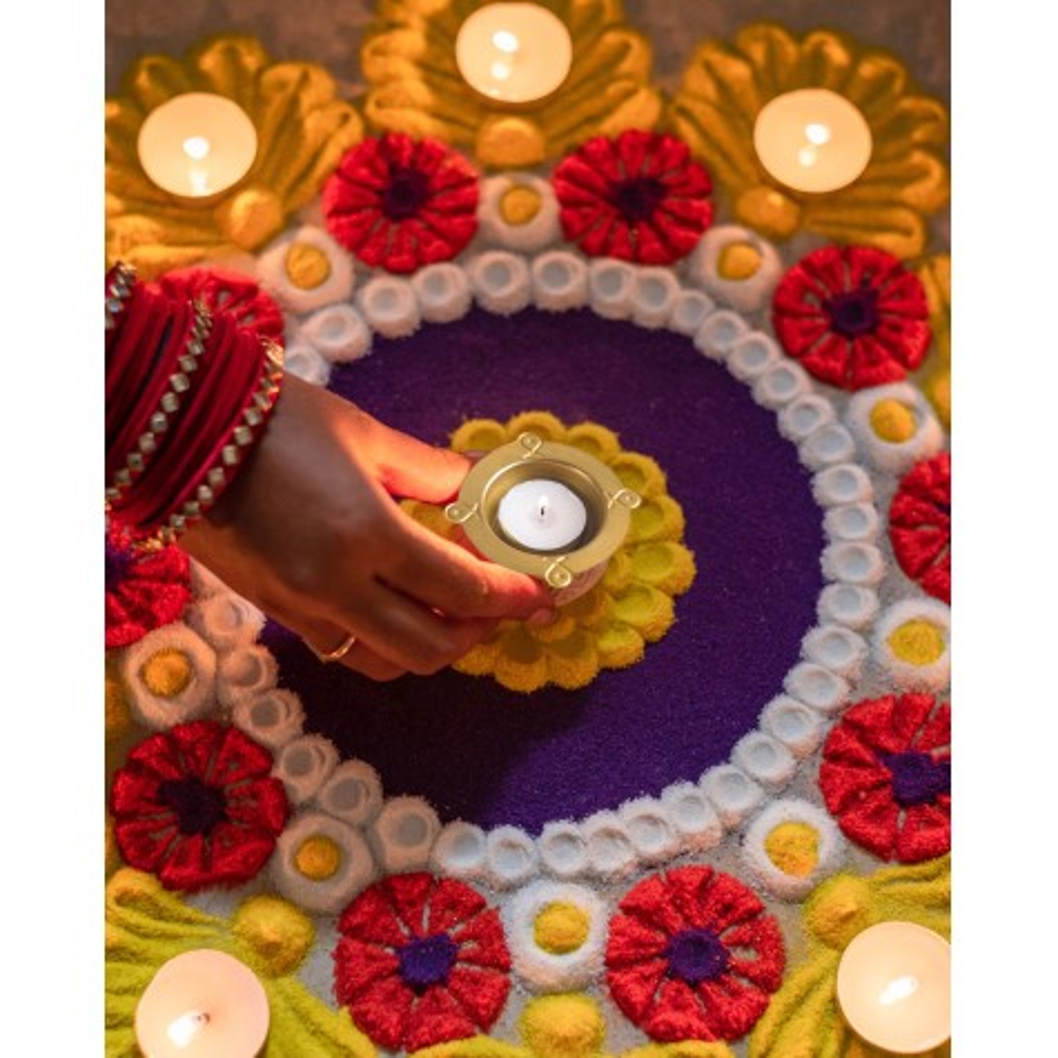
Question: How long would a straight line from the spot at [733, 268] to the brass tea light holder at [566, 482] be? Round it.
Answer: 12 centimeters

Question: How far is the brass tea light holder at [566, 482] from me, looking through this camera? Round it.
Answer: Its depth is about 83 centimeters.

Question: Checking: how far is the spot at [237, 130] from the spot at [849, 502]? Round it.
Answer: It's about 26 centimeters.

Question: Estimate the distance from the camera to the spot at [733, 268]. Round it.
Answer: Roughly 89 centimeters.

